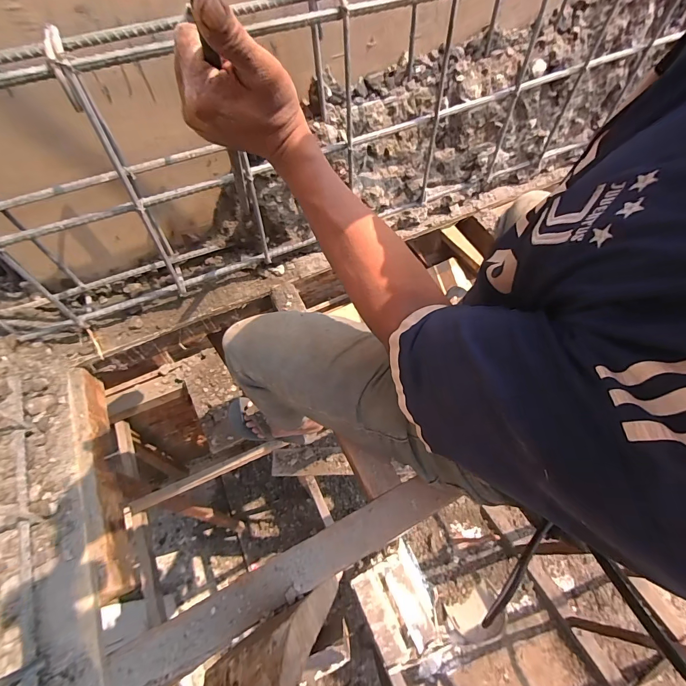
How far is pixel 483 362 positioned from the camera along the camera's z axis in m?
0.22

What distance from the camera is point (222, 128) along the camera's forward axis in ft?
0.92

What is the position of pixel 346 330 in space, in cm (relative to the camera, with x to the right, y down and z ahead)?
(0.4, -1.7, 49.1)

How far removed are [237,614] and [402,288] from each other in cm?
41.0

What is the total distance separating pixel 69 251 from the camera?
588 millimetres

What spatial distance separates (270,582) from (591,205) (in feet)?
1.58

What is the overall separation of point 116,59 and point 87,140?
0.577 feet

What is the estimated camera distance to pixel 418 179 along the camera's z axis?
669 millimetres

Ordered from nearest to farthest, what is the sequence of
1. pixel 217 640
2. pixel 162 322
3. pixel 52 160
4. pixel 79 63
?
pixel 79 63
pixel 217 640
pixel 52 160
pixel 162 322

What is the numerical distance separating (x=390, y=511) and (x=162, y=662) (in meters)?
0.30

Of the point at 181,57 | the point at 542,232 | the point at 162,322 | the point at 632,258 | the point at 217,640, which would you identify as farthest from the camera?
the point at 162,322

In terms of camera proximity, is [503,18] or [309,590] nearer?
[309,590]

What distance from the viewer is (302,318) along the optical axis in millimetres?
529

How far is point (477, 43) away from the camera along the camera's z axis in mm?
609

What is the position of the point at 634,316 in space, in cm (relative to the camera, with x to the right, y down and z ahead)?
(10.8, -1.0, 13.1)

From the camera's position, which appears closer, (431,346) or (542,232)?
(542,232)

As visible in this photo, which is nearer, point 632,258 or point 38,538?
point 632,258

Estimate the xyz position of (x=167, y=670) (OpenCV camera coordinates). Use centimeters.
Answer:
(-18.9, 35.2, 37.8)

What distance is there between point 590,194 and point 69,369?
0.69m

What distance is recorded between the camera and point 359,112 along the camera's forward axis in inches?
23.05

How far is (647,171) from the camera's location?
155 mm

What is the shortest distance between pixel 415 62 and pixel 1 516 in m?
0.90

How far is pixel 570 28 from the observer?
649 millimetres
